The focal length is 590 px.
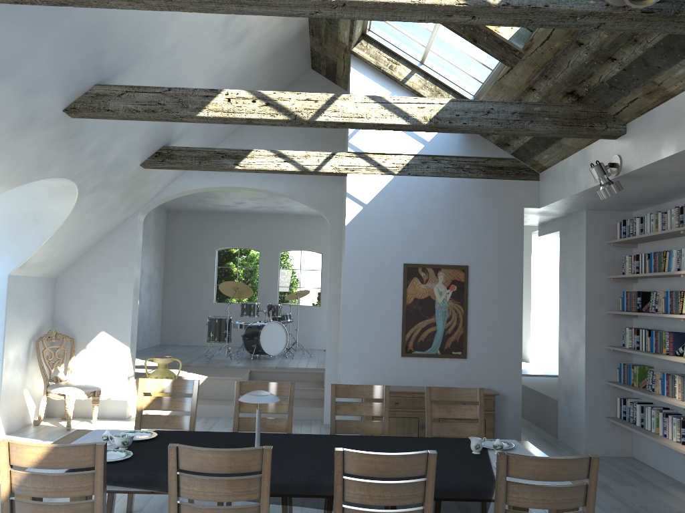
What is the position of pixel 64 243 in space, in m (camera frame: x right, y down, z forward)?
(-3.31, -0.16, 7.06)

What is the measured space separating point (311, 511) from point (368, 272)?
110 inches

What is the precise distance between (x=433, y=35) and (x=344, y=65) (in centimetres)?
157

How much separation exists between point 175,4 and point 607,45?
9.57 ft

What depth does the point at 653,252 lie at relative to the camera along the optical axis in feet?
20.9

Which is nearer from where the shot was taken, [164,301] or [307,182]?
[307,182]

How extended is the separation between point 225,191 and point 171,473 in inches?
318

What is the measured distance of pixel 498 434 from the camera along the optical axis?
21.7ft

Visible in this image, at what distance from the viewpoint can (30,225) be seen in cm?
655

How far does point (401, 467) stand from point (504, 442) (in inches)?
60.9

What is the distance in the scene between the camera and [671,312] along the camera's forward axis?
5.66 m

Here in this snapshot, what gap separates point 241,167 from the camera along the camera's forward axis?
674 cm

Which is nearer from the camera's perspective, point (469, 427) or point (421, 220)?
point (469, 427)

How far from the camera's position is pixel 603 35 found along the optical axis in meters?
4.04

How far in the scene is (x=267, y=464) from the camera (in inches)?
105

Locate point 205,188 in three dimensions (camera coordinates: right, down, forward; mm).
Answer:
(-1840, -922, 7981)

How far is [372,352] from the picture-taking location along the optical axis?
6.63m

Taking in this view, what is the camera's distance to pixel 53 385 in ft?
23.7

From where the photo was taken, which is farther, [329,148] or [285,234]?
[285,234]

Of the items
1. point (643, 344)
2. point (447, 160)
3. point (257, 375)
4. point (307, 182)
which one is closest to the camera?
point (643, 344)

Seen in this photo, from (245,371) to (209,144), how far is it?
359 centimetres

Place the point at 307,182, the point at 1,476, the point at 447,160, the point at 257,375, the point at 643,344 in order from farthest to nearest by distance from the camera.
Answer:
the point at 257,375, the point at 307,182, the point at 447,160, the point at 643,344, the point at 1,476

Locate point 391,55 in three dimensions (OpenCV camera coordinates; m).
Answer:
(0.56, -2.29, 6.75)
